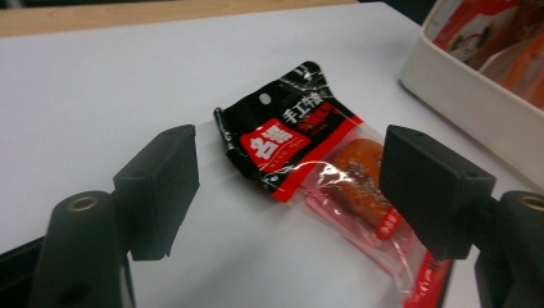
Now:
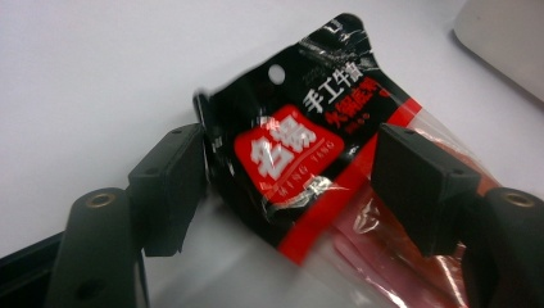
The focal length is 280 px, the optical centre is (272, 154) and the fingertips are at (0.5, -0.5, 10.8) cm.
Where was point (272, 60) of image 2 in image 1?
[261, 90]
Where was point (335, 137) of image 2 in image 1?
[304, 137]
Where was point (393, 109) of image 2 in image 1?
[342, 122]
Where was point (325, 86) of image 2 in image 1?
[297, 107]
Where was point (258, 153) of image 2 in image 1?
[255, 145]
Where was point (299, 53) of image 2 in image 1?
[279, 86]
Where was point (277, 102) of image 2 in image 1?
[266, 115]
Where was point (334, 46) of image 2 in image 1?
[302, 82]
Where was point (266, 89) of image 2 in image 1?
[258, 107]
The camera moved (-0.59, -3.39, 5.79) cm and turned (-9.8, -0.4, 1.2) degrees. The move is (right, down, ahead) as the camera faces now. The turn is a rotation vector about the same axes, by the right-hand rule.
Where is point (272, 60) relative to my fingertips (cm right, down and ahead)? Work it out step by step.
In image 1: (261, 90)
Lens distortion: small
Corrected for the turn = (261, 90) rotated by (9.8, 0.4, -1.2) degrees = (260, 37)
Disparity in y = 37 - 60 = -23 px
Pixels from centre = 37 - 154 = -117 px
Depth = (focal length × move down - pixels from centre × move ahead) / disparity = (280 × (-3.39) - (-117) × 5.79) / (-23) = (-949.2 - (-677.43)) / (-23) = -271.77 / (-23) = 11.8 cm
Right of the camera = (x - centre x) × depth / focal length = (272 - 272) × 11.8 / 280 = 0.0 cm
Down from the camera = (y - centre y) × depth / focal length = (60 - 154) × 11.8 / 280 = -4.0 cm
From the fingertips = (right, down, depth) - fingertips = (0.0, -4.0, 11.8) - (0.5, -0.5, 10.8) = (-0.5, -3.5, 1.0) cm
Would the fingertips close on that exact spot? no
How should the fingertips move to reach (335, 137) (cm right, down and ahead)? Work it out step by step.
In image 1: (304, 137)
Lens distortion: small
Corrected for the turn = (304, 137) rotated by (9.8, 0.4, -1.2) degrees = (306, 87)
Disparity in y = 87 - 137 = -50 px
Pixels from centre = 87 - 154 = -67 px
Depth = (focal length × move down - pixels from centre × move ahead) / disparity = (280 × (-3.39) - (-67) × 5.79) / (-50) = (-949.2 - (-387.93)) / (-50) = -561.27 / (-50) = 11.2 cm
Right of the camera = (x - centre x) × depth / focal length = (335 - 272) × 11.2 / 280 = 2.5 cm
Down from the camera = (y - centre y) × depth / focal length = (137 - 154) × 11.2 / 280 = -0.7 cm
From the fingertips = (right, down, depth) - fingertips = (2.5, -0.7, 11.2) - (0.5, -0.5, 10.8) = (2.0, -0.2, 0.4) cm
Would the fingertips close on that exact spot? maybe
